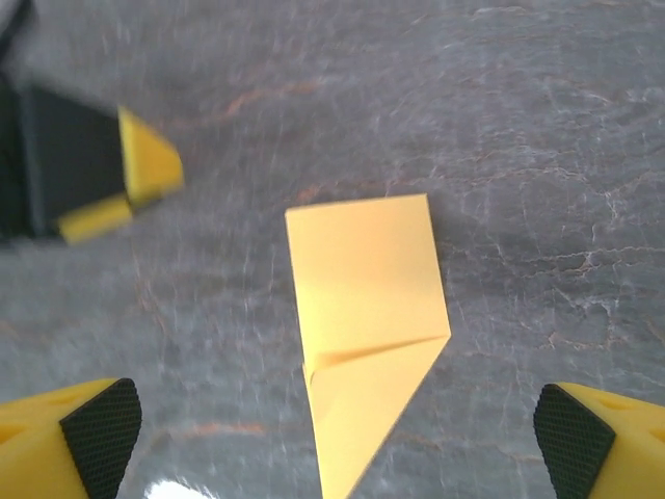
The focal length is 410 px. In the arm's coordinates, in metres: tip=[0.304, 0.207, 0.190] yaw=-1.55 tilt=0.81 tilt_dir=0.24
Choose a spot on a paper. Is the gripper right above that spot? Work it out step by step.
Paper: pixel (375, 330)
Going straight down, the gripper lands at: (400, 391)
Error right in the image ≈ -0.013 m
Error up in the image ≈ 0.037 m
Image right, in the arm's axes = (cos(yaw), sin(yaw)) = (cos(-1.55), sin(-1.55)) = (0.021, -1.000)
Image up, in the arm's axes = (-sin(yaw), cos(yaw)) = (1.000, 0.021)
Move = error right · image right + error up · image up = -0.013 · (0.021, -1.000) + 0.037 · (1.000, 0.021) = (0.037, 0.014) m
Target = tip + move = (0.304, 0.207) + (0.037, 0.014) = (0.341, 0.221) m
Length of the move = √(0.037² + 0.014²) = 0.040 m
Lined up (within 0.02 m)? 0.040 ≥ 0.02, so no
